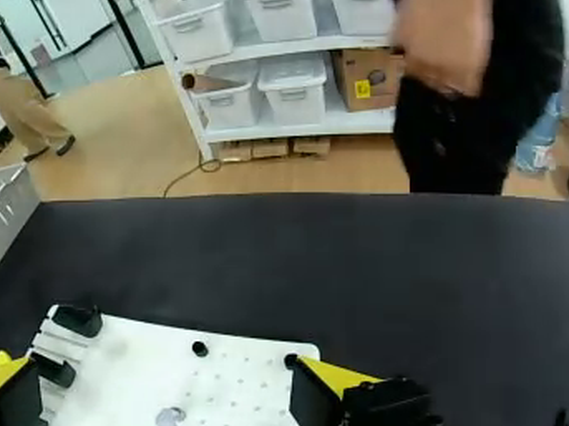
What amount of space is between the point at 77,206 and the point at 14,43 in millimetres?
4377

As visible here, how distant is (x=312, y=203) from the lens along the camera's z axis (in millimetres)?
397

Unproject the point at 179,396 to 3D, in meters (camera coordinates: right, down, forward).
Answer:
(-0.077, 0.150, 0.247)

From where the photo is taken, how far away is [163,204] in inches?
17.29

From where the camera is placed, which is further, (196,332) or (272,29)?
(272,29)

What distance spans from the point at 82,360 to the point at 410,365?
0.299 metres

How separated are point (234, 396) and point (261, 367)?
0.032 metres

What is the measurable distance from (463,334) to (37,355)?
0.395m

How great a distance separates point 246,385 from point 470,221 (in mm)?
281

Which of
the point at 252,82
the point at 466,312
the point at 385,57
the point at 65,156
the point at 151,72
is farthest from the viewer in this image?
the point at 151,72

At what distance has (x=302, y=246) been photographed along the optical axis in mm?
355

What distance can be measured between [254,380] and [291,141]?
164.2cm

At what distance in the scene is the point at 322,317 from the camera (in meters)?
0.294

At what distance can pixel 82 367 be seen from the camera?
0.887 feet

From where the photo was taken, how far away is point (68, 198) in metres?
1.856

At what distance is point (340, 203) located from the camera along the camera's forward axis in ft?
1.281

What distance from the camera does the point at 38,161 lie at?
2.343 metres

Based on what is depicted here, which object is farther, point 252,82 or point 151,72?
point 151,72

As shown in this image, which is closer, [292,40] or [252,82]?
[292,40]

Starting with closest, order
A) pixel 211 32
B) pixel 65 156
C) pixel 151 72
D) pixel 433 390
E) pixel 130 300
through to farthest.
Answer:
pixel 433 390
pixel 130 300
pixel 211 32
pixel 65 156
pixel 151 72

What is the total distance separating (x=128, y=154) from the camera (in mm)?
2074

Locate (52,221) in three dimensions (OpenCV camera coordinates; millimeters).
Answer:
(-355, 8, 458)

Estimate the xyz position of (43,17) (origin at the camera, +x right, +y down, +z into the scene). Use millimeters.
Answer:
(-2496, -2369, 2856)
